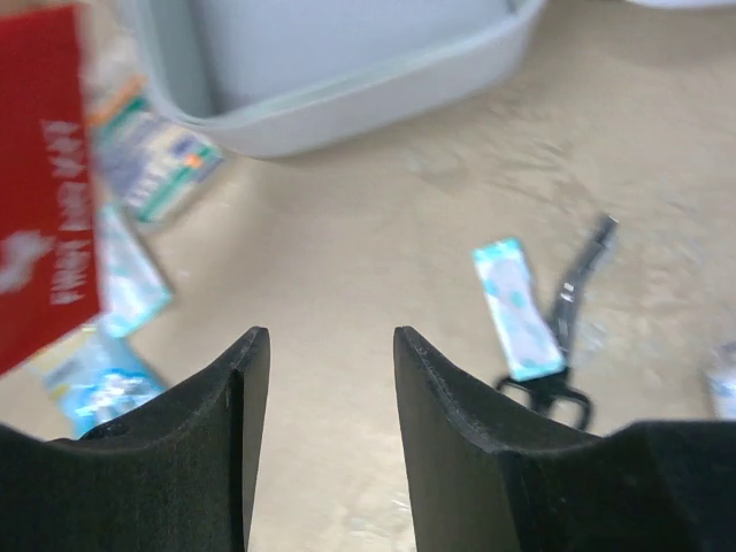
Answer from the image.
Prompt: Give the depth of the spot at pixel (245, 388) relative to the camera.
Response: ~4.1 inches.

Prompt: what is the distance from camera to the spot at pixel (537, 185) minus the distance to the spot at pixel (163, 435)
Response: ~10.2 inches.

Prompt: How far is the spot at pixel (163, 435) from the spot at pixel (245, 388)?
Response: ~1.4 inches.

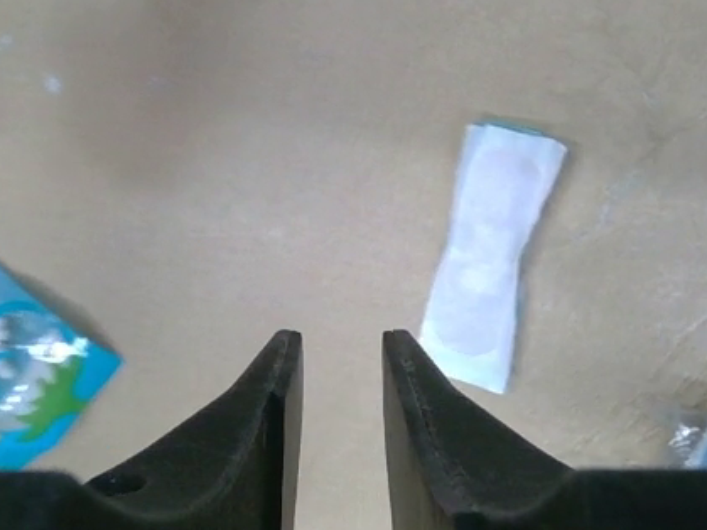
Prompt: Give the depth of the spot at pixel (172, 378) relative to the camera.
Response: ~11.1 inches.

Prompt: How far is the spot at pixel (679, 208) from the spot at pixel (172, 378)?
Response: ~7.4 inches.

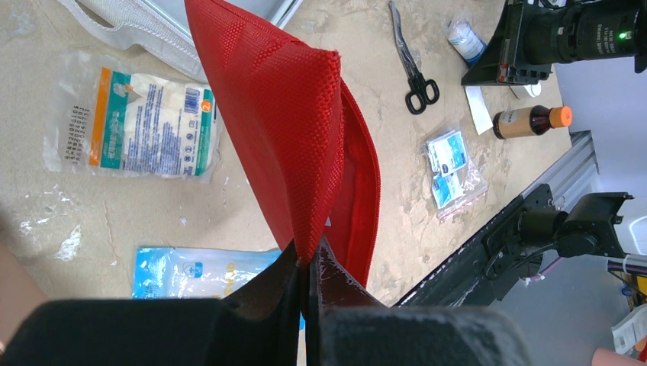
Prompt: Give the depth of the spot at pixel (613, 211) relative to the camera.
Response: ~16.5 inches.

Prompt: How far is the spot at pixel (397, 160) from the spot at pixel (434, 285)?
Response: ~7.4 inches.

